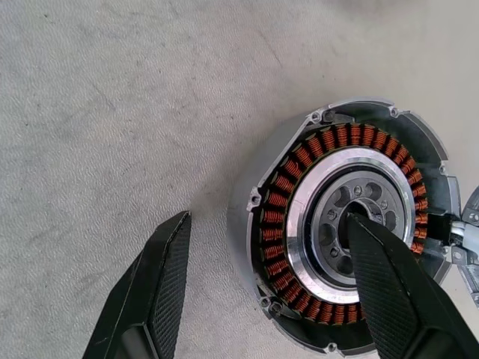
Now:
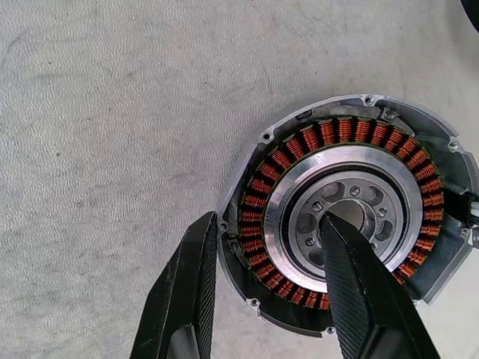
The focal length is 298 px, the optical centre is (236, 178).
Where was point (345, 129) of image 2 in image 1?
moved
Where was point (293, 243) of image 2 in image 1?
moved
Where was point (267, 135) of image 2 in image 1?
moved
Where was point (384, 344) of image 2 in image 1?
on the gripper
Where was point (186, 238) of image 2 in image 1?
on the gripper
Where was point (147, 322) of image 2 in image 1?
on the gripper
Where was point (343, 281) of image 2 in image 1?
on the gripper
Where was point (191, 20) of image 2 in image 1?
out of view
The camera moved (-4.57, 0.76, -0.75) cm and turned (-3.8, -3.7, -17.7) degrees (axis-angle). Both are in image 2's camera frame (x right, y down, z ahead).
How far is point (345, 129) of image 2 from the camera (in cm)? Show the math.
In image 1: it moved, so can't triangulate
Depth by eye ≈ 10.5 cm
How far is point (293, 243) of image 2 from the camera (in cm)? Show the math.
In image 1: it moved, so can't triangulate
Depth by eye ≈ 10.4 cm
